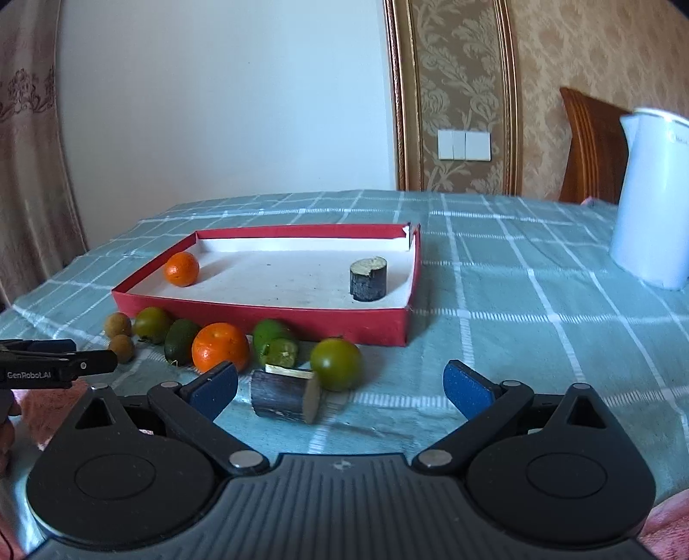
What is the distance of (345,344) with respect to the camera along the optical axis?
20.7 centimetres

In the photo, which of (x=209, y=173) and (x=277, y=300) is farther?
(x=209, y=173)

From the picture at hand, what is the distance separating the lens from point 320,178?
97.1 centimetres

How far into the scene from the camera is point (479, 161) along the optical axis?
869mm

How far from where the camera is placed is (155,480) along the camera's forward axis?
1.71 inches

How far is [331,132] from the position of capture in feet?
2.966

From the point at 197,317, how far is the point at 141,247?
363mm

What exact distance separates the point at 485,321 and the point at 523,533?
9.76 inches

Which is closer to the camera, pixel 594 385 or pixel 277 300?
pixel 594 385

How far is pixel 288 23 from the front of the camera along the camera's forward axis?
28.64 inches

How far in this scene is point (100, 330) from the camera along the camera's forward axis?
0.286 metres

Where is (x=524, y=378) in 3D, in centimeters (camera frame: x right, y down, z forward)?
(13.1, 6.4, 19.7)

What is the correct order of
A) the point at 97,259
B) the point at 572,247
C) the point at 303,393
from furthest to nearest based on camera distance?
the point at 97,259 > the point at 572,247 > the point at 303,393

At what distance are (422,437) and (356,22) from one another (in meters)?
1.057

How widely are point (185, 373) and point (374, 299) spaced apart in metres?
0.179

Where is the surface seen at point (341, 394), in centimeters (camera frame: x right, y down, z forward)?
(0.0, 7.0, 20.5)

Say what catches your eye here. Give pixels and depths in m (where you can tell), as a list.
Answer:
- white kettle (654, 198)
- red tray (267, 312): 0.243 m
- orange (181, 269): 0.343 m

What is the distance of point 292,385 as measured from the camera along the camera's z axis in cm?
17.4
